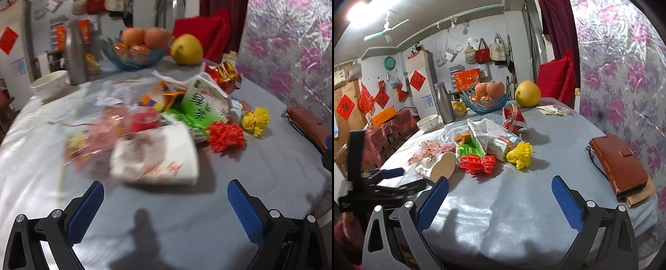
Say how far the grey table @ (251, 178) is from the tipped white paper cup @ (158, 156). 128 mm
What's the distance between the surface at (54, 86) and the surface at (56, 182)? 275 mm
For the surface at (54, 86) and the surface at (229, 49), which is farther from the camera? The surface at (229, 49)
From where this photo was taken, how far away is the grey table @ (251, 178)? 168 mm
